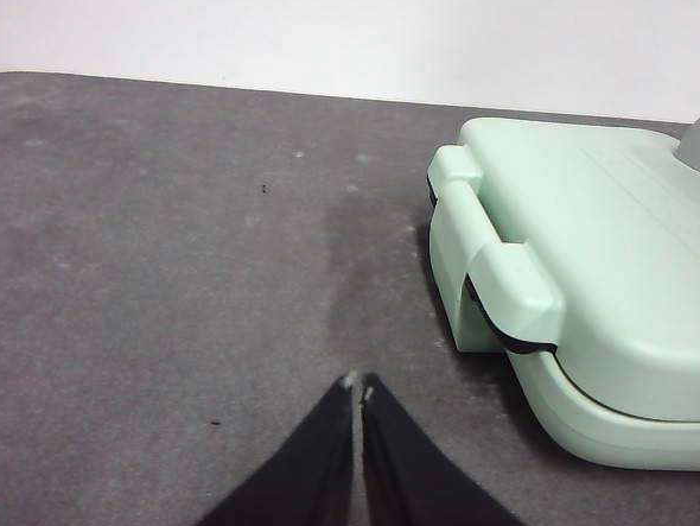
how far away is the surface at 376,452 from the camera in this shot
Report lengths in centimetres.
9.2 cm
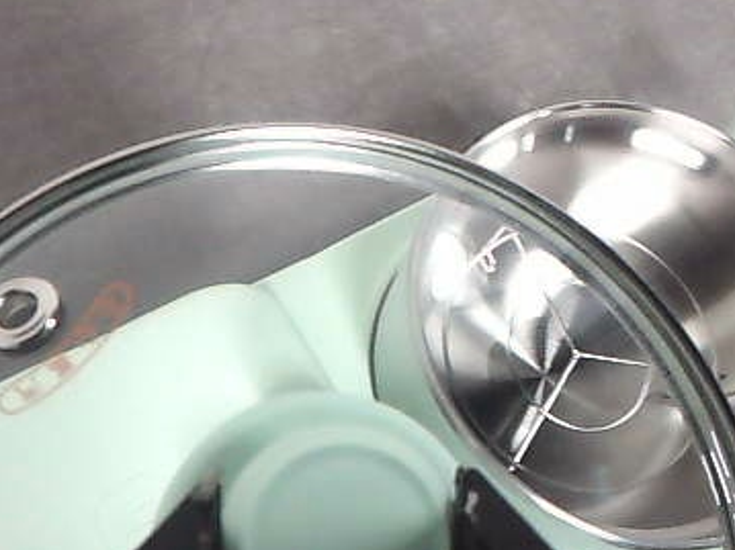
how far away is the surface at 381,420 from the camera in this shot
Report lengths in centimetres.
11.8 cm
